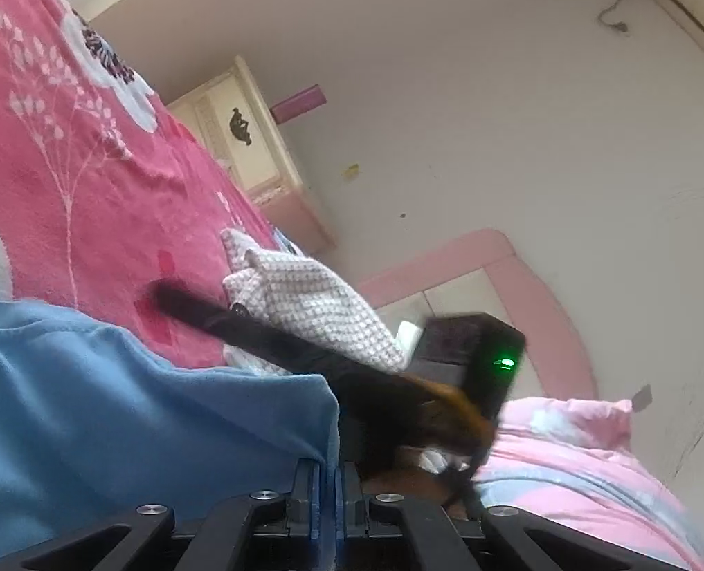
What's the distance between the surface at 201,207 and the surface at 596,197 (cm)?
133.0 cm.
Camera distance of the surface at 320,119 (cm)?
179.7 cm.
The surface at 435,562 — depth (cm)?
7.2 cm.
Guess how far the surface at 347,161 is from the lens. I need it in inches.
68.5 in.
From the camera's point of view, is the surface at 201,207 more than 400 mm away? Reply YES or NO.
YES.
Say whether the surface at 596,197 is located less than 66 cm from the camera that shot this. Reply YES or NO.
NO.
